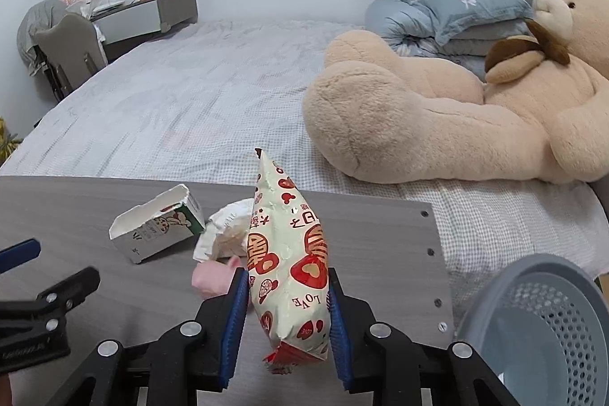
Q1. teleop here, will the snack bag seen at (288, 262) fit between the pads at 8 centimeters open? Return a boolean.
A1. True

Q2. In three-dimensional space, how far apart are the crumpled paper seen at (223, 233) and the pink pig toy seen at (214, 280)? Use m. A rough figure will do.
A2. 0.04

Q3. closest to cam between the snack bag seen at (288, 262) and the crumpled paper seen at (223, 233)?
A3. snack bag

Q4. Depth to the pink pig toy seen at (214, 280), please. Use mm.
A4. 185

